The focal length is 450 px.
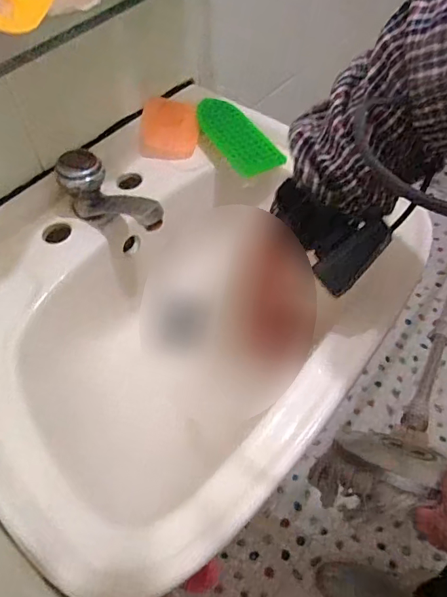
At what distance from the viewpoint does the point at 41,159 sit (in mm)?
478

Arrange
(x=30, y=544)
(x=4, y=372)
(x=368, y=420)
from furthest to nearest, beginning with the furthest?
1. (x=368, y=420)
2. (x=4, y=372)
3. (x=30, y=544)

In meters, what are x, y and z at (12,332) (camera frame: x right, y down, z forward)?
(-0.190, 0.030, 0.405)

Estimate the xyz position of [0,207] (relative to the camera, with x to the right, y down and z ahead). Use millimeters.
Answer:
(-230, -93, 463)

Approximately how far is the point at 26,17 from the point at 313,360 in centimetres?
30.3

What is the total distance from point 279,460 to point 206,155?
35.8 cm

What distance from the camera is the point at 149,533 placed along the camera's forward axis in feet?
1.07

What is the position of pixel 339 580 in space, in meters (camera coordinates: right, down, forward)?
(0.245, 0.592, 0.948)

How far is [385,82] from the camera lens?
0.29 m

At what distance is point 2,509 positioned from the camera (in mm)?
322

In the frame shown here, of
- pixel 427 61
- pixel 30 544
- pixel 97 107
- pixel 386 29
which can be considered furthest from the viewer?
pixel 97 107

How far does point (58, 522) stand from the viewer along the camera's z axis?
0.32 metres

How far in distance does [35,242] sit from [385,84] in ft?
1.14

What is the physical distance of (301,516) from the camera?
3.321 ft

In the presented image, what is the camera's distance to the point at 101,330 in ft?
1.52

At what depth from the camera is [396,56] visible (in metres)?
0.28

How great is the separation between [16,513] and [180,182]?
0.36 meters

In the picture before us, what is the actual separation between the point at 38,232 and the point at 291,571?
0.88m

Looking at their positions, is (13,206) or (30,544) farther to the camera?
(13,206)

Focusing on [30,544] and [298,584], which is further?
[298,584]

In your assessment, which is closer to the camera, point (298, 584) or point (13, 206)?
point (13, 206)

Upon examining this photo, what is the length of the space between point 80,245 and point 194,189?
5.80 inches

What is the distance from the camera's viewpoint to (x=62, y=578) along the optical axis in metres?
0.30
